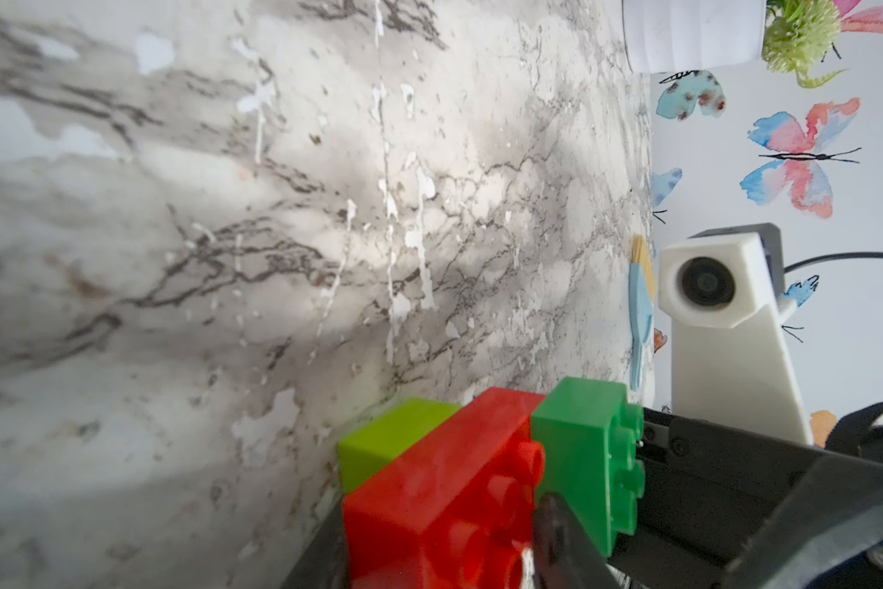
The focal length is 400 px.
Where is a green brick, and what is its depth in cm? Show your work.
Location: (371, 446)
Edges: (340, 471), (431, 400)
Apparent size = sqrt((431 - 340)**2 + (471 - 400)**2) = 115 px
Real size ~ 2.9 cm
Distance = focal length * real size / apparent size = 400 * 2.9 / 115 = 10.1 cm
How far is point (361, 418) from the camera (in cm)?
10.2
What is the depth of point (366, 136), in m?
0.10
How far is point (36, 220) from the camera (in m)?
0.05
